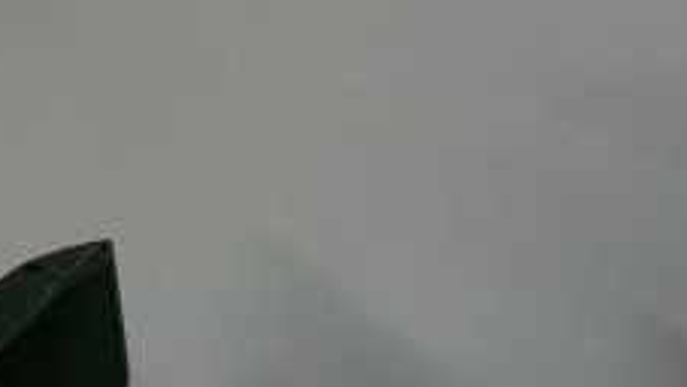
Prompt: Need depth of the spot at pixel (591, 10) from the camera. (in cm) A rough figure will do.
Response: Around 15 cm.

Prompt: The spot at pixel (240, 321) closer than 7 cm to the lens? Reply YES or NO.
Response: NO.

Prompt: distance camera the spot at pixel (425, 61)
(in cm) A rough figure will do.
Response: 15 cm or so.

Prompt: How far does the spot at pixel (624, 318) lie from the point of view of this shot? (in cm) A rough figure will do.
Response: Estimated at 11 cm.

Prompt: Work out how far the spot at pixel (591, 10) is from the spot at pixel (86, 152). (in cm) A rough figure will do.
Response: I'd say 12 cm.

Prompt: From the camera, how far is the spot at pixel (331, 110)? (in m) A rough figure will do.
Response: The camera is 0.15 m from the spot at pixel (331, 110).

